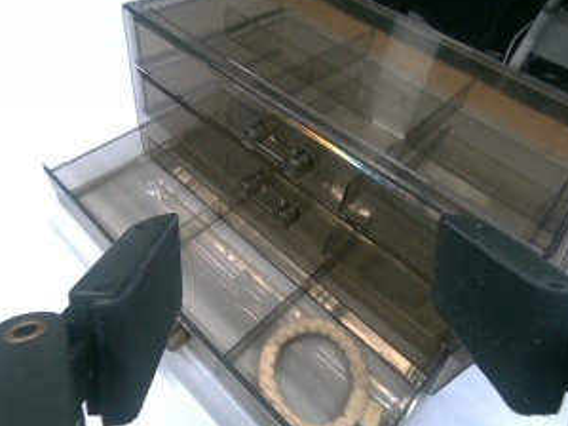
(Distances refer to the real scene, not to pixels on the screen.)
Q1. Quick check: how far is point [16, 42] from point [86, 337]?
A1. approximately 398 mm

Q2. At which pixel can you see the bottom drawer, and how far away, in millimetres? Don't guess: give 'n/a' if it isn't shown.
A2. [242, 301], 225 mm

